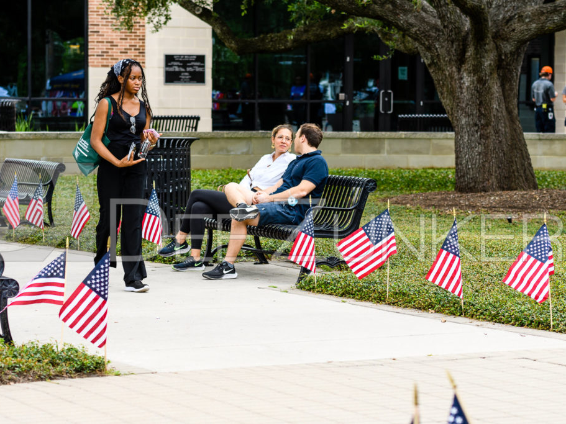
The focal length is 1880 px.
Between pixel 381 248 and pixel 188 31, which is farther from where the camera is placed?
pixel 188 31

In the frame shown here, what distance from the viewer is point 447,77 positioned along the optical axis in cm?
2994

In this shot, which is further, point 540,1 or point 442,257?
point 540,1

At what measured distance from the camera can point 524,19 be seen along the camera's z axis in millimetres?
28397

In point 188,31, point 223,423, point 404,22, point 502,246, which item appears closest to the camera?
point 223,423

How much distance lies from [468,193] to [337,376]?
1935 centimetres

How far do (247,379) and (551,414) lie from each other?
6.19ft

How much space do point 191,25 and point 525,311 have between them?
1303 inches

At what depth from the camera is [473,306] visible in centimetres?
1421

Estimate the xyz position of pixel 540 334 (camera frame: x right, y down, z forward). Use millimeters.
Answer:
(1761, 840, 12855)

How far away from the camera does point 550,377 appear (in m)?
10.5

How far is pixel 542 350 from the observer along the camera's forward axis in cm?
1189

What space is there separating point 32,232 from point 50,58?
24.4m

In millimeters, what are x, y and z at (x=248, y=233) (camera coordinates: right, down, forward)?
(-318, 202, 17515)

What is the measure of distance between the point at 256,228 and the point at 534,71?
38917mm

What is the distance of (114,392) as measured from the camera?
32.2 ft

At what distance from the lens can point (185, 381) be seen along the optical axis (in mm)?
10249

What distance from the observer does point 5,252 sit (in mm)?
19963

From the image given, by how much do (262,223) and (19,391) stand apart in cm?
764

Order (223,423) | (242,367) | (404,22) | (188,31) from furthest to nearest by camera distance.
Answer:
(188,31) → (404,22) → (242,367) → (223,423)

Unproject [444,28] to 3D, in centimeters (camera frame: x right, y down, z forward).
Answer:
(248, -282, 2891)

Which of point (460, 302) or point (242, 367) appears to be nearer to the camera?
point (242, 367)

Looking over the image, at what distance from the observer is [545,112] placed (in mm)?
45324
